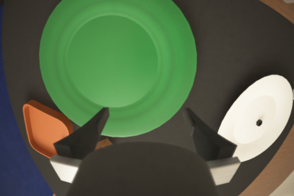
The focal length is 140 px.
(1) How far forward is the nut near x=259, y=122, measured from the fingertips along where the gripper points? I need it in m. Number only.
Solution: 0.06
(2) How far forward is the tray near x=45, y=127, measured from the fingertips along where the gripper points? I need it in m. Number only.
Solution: 0.08
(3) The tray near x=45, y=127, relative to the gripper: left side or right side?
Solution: left
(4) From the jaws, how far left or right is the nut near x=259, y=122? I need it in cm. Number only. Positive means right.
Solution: 22
